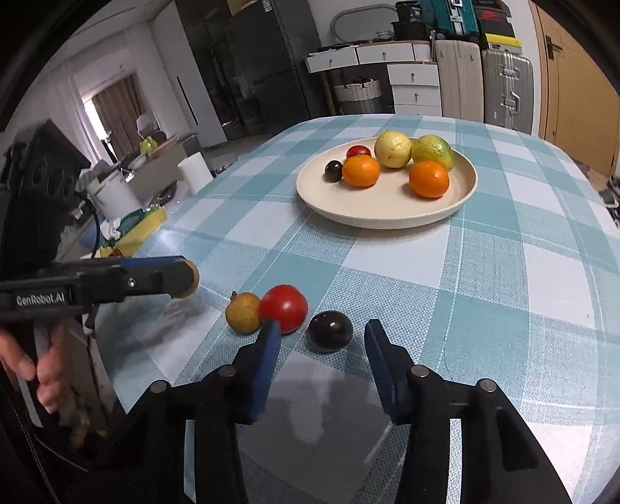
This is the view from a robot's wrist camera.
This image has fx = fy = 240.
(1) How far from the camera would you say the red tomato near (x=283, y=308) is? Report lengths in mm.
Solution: Estimated at 163 millimetres.
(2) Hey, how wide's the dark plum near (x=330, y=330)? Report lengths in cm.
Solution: I'd put it at 3.2 centimetres.
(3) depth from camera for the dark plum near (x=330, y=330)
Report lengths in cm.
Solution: It's roughly 15.0 centimetres from the lens.
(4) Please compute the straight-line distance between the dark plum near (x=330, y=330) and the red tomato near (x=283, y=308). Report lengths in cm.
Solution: ~3.7 centimetres
